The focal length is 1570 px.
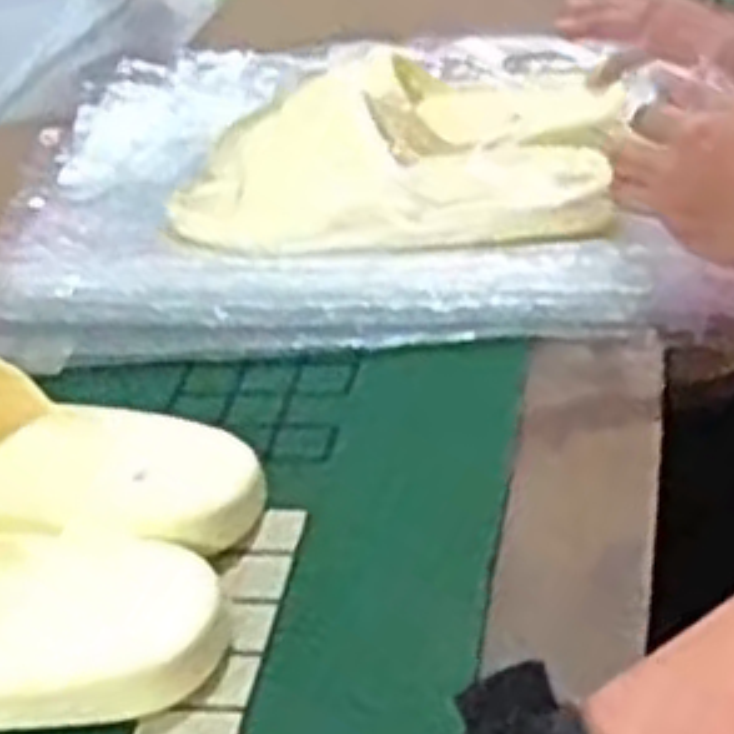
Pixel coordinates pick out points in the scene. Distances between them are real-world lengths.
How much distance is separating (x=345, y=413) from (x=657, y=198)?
0.627 ft

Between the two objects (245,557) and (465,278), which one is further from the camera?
(465,278)

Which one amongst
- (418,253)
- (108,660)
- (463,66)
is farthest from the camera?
(463,66)

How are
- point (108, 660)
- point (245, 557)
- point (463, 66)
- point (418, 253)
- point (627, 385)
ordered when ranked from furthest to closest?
point (463, 66) > point (418, 253) > point (627, 385) > point (245, 557) > point (108, 660)

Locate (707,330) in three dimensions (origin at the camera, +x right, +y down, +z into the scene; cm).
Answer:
(17.2, -1.8, 79.6)

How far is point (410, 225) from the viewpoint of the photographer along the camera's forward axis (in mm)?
852

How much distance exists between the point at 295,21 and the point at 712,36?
0.574 meters

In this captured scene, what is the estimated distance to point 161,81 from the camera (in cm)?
107.1

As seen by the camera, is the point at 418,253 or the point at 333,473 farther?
the point at 418,253

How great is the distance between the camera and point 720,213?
30.39 inches

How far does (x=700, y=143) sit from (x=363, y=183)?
190mm

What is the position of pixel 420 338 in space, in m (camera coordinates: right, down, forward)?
(0.027, -0.014, 0.785)

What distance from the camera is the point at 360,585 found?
64.6 cm

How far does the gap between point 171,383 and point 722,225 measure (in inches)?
11.13

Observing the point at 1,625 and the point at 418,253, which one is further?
the point at 418,253

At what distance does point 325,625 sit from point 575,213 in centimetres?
33.5

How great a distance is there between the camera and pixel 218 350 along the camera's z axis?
0.780 m

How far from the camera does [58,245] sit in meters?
0.859

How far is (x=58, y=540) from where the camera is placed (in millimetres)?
638

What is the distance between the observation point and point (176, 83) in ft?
3.489

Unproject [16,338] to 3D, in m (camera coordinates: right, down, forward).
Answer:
(-0.179, -0.014, 0.805)

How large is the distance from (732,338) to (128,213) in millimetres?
349

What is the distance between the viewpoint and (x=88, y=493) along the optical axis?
26.14 inches
